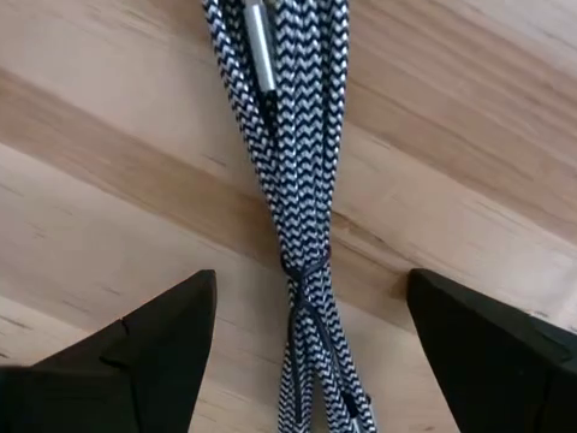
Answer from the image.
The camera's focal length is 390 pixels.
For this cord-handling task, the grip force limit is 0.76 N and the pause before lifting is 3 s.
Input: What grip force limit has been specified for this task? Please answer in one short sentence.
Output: The grip force limit is 0.76 N.
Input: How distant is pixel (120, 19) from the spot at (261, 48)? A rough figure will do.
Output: 0.03 m.
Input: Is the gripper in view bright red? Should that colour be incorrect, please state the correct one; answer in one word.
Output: Black
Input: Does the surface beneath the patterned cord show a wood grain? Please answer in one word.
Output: Yes
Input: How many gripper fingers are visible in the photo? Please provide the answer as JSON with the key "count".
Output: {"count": 2}
